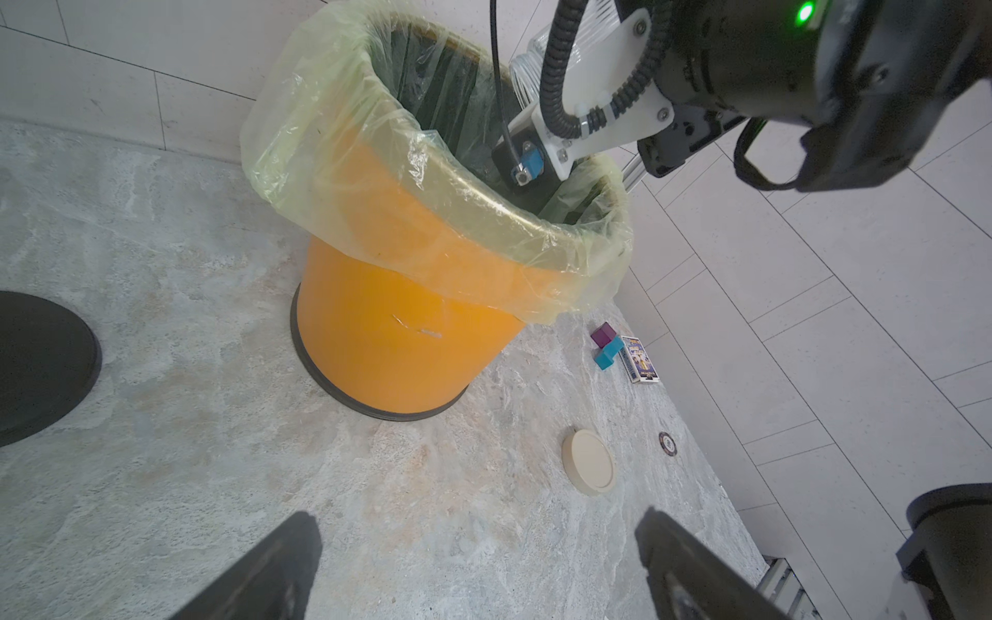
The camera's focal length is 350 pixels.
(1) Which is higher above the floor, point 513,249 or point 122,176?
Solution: point 513,249
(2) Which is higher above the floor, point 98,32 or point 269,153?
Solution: point 269,153
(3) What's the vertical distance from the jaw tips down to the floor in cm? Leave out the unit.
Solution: 26.1
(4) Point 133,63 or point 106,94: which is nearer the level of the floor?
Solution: point 106,94
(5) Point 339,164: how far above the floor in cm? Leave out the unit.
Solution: 22.5
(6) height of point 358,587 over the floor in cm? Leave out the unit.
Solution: 0.0
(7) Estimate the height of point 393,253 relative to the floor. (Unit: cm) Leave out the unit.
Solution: 20.2
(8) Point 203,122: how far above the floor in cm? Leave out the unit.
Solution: 3.2
